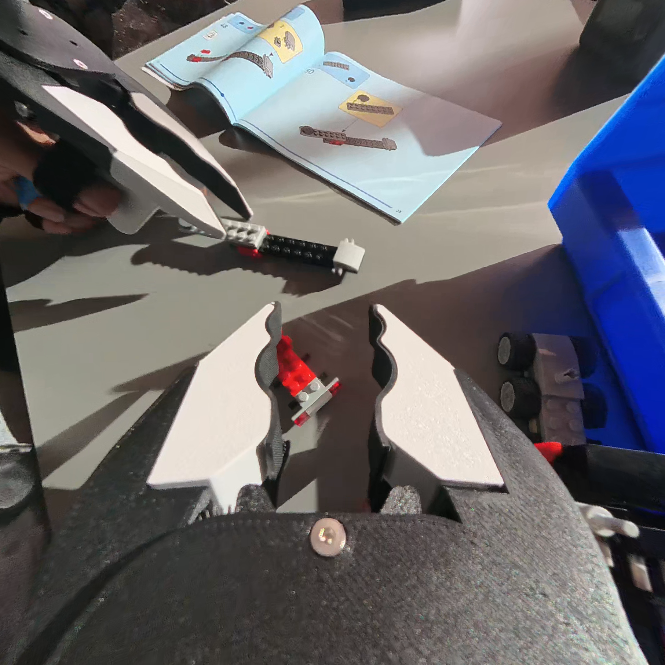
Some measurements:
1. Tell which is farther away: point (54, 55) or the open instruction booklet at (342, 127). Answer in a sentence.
That's the open instruction booklet at (342, 127).
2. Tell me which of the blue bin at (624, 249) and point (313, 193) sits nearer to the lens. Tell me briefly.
Should be the blue bin at (624, 249).
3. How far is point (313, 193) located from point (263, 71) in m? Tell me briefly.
Around 0.145 metres.
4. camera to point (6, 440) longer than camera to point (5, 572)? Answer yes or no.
Yes
